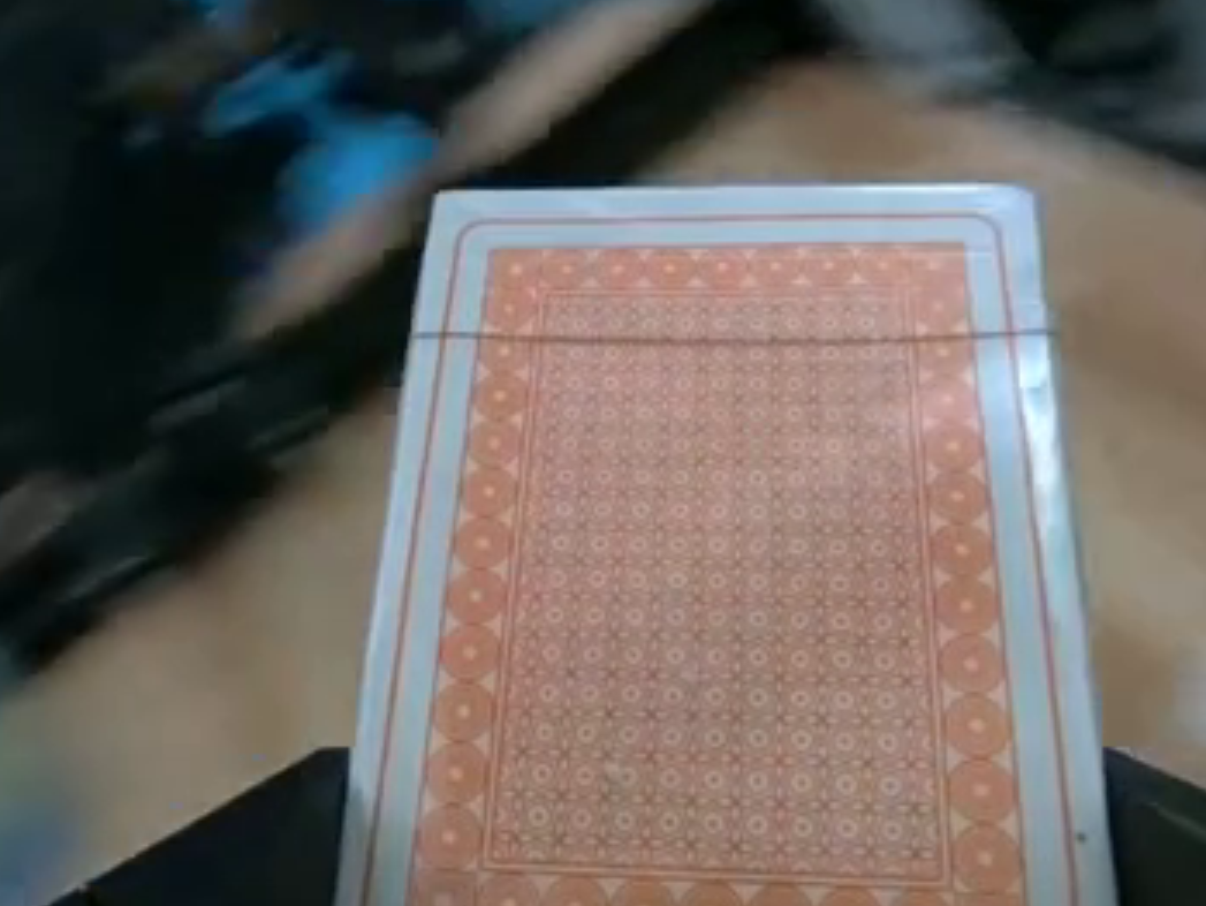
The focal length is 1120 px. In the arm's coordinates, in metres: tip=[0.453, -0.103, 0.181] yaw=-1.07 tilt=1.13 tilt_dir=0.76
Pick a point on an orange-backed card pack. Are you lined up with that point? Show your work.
Orange-backed card pack: pixel (717, 631)
Going straight down, the gripper lands at: (715, 800)
Gap right in the image ≈ 0.008 m
Gap up in the image ≈ 0.006 m
Image right, in the arm's axes = (cos(yaw), sin(yaw)) = (cos(-1.07), sin(-1.07)) = (0.480, -0.877)
Image up, in the arm's axes = (-sin(yaw), cos(yaw)) = (0.877, 0.480)
Move = gap right × image right + gap up × image up = 0.008 × (0.480, -0.877) + 0.006 × (0.877, 0.480) = (0.009, -0.004) m
Goal = tip + move = (0.453, -0.103) + (0.009, -0.004) = (0.462, -0.107) m
Distance to move = √(0.009² + (-0.004)²) = 0.010 m
Lined up (within 0.02 m)? 0.010 < 0.02, so yes
